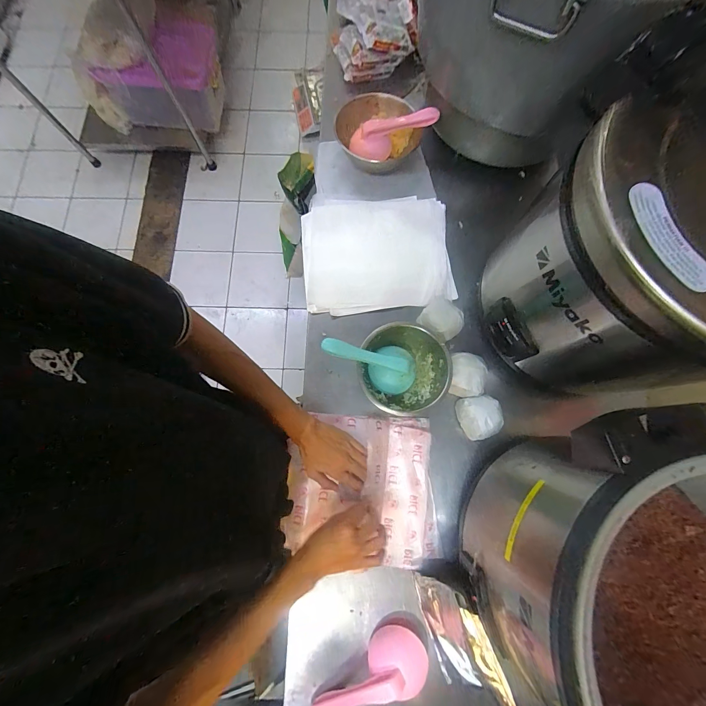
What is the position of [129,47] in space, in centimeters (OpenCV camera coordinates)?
(-94.8, -129.4, 136.0)

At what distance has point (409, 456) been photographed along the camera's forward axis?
0.614 m

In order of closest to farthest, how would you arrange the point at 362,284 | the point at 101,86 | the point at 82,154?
the point at 362,284 → the point at 101,86 → the point at 82,154

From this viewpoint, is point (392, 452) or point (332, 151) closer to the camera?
point (392, 452)

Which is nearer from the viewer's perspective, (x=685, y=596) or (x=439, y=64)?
(x=685, y=596)

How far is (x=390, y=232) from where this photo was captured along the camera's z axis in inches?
29.01

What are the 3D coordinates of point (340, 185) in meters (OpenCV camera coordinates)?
(-0.030, -0.394, 0.753)

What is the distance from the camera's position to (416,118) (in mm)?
689

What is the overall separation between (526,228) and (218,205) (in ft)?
5.503

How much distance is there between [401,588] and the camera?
580mm

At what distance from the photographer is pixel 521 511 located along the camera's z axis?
408mm

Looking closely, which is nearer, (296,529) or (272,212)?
(296,529)

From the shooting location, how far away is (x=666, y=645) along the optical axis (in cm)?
43.1

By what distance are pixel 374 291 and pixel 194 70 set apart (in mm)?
1574

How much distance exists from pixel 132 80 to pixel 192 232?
2.226 ft

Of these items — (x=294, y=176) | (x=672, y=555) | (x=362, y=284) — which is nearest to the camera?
(x=672, y=555)

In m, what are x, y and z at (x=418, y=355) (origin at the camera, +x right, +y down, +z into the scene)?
(0.133, 0.006, 0.655)

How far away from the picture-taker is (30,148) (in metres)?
1.743

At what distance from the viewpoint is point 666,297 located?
332 mm

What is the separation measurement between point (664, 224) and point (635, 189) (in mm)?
47

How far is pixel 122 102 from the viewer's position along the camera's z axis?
5.184 feet

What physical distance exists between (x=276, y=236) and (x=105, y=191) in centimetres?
100.9

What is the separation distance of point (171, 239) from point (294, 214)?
0.749 meters
